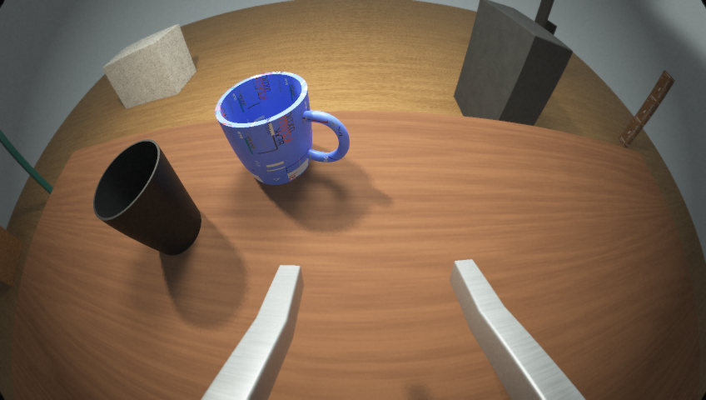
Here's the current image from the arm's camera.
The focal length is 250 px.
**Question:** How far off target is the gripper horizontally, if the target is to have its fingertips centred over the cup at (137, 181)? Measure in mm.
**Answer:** 213 mm

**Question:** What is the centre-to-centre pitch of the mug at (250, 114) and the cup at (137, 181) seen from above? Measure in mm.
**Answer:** 141 mm

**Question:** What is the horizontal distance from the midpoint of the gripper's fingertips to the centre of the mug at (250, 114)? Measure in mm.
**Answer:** 183 mm

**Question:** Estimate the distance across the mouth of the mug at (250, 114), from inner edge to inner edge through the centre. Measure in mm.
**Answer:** 77 mm

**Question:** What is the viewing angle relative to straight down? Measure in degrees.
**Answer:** 32 degrees

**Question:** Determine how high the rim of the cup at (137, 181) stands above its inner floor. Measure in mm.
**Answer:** 92 mm

